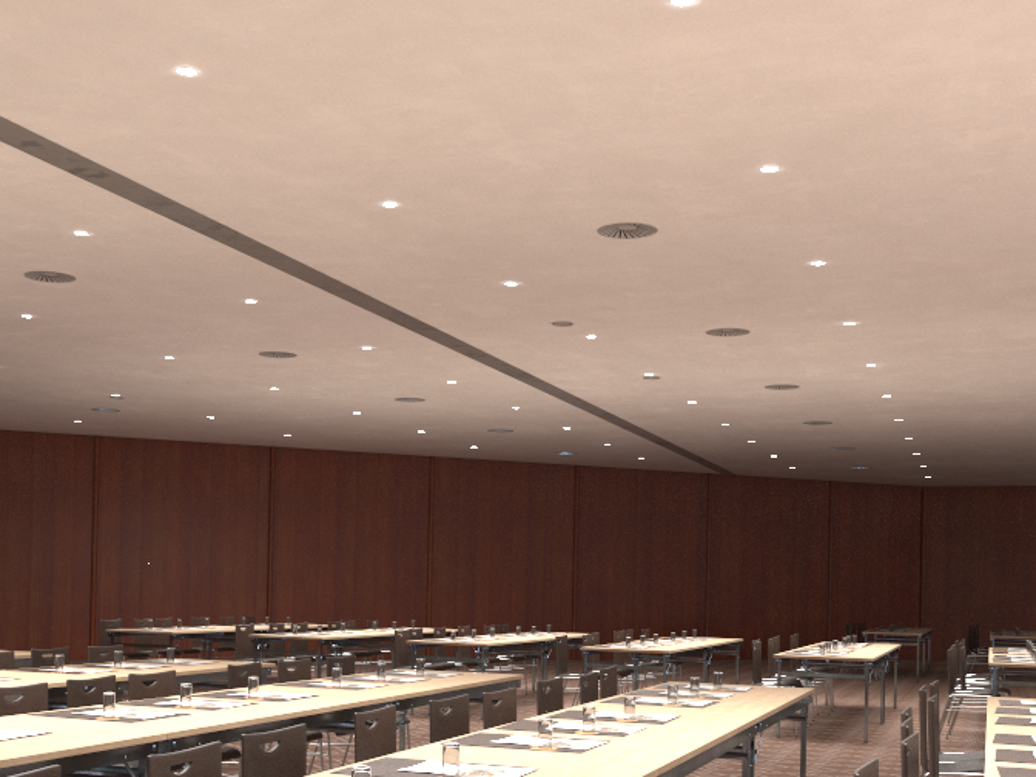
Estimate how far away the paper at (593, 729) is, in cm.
606.0
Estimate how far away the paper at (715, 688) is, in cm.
876.8
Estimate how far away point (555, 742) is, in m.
5.43
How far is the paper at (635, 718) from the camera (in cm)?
665.6
